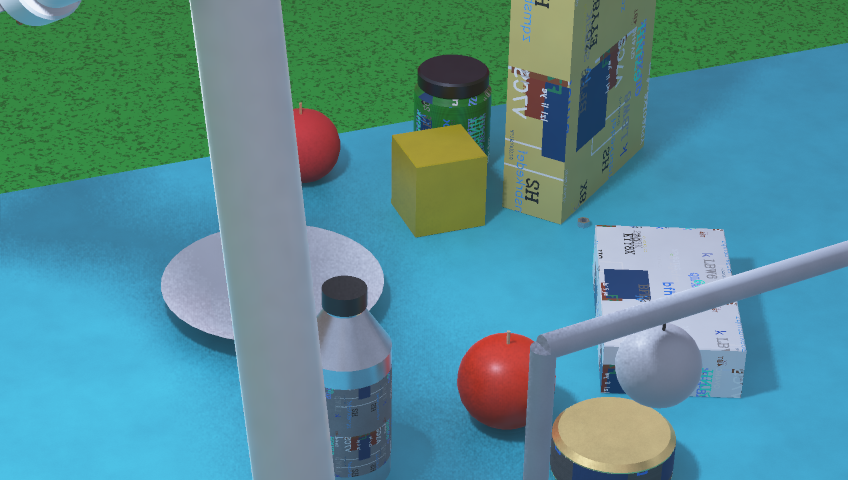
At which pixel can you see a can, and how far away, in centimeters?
[612,442], 128.6 centimeters

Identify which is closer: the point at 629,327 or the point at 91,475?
the point at 629,327

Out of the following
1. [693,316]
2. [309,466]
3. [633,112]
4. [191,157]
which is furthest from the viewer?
[191,157]

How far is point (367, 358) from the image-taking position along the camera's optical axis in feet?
4.070

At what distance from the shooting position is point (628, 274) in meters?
1.456

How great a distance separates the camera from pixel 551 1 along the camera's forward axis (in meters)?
1.508

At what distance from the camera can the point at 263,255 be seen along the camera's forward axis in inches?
36.06

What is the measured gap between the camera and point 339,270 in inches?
59.71

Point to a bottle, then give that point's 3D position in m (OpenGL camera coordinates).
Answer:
(356, 381), at (-0.044, -0.093, -1.242)

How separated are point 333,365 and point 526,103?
407 millimetres

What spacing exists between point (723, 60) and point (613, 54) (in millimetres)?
2126

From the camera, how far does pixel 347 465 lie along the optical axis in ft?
4.186

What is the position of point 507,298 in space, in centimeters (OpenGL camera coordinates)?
(6.6, -4.6, -150.3)

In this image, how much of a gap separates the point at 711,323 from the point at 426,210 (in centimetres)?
28.4

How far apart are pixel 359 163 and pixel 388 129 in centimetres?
7.0

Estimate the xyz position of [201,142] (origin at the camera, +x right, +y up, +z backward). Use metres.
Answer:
(-0.393, 0.172, -3.352)

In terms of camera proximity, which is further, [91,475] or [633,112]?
[633,112]

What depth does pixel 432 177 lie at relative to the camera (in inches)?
61.25

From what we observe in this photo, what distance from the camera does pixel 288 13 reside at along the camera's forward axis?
382.9 cm
